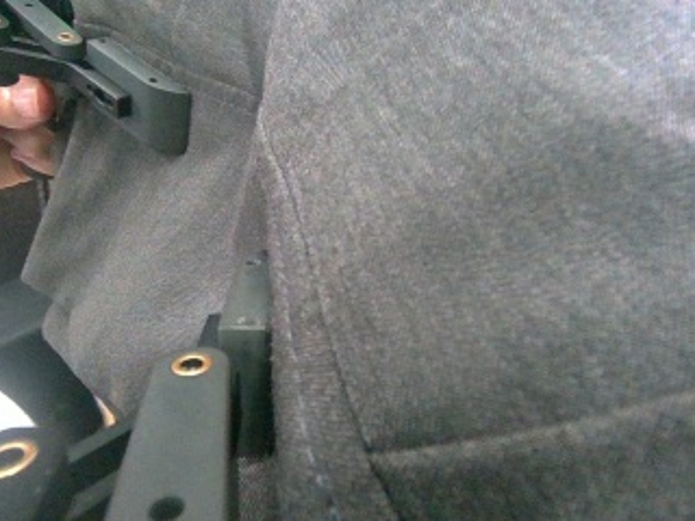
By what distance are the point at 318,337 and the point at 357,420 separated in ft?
0.046

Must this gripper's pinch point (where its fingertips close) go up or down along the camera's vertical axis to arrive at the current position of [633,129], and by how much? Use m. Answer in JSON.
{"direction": "up", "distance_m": 0.025}

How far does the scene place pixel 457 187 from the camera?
0.246 feet

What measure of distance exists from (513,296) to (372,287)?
2.1 cm

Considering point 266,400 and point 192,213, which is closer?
point 266,400

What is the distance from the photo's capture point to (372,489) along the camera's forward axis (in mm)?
67

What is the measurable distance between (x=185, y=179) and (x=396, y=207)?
0.102m

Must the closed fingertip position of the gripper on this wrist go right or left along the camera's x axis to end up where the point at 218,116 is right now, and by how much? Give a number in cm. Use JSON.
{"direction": "left", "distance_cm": 4.0}

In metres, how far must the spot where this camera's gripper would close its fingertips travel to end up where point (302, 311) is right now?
0.035

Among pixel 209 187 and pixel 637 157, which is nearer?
pixel 637 157

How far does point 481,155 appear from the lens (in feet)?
0.248

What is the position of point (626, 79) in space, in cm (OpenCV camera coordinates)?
(4.1, -2.7, 7.3)

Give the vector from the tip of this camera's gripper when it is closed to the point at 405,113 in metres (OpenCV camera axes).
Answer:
(0.011, -0.033, -0.027)

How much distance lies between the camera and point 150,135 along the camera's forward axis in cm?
14.5

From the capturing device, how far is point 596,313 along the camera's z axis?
0.209 ft

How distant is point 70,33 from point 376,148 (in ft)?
0.421

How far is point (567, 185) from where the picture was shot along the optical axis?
0.071 meters

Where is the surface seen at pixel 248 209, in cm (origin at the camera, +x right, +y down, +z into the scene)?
(-2.7, -1.4, 12.6)

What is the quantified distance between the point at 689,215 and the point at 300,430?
6.1 centimetres

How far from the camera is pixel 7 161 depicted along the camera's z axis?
0.702 ft

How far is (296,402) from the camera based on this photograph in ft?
0.239

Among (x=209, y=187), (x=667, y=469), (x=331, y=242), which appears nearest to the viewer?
(x=667, y=469)

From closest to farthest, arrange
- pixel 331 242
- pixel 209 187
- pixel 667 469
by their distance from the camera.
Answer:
pixel 667 469, pixel 331 242, pixel 209 187

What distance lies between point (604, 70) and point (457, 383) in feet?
0.171

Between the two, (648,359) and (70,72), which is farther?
(70,72)

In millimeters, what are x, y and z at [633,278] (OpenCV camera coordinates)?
(37, 2, 65)

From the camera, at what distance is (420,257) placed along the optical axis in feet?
0.241
